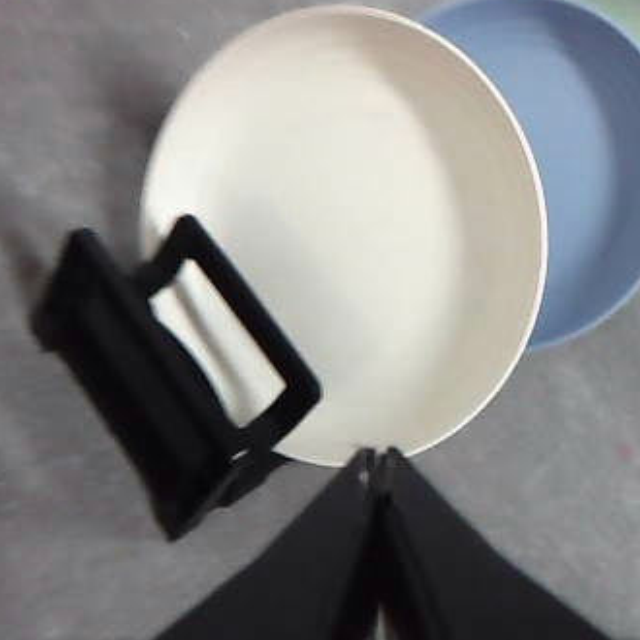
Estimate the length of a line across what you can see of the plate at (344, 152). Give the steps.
Actual size ≈ 19.7 cm
Edges: (234, 42), (480, 407)
Size in the image = √((480 − 234)² + (407 − 42)²) = 440 px
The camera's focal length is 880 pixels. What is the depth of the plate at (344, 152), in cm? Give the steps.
Distance from the camera = focal length × actual size ÷ size in the image = 880 × 19.7 ÷ 440 = 39.4 cm
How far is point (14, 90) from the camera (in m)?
0.503
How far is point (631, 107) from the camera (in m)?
0.462
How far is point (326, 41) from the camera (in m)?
0.395
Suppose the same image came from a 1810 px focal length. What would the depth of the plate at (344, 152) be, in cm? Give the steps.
Distance from the camera = focal length × actual size ÷ size in the image = 1810 × 19.7 ÷ 440 = 81.0 cm
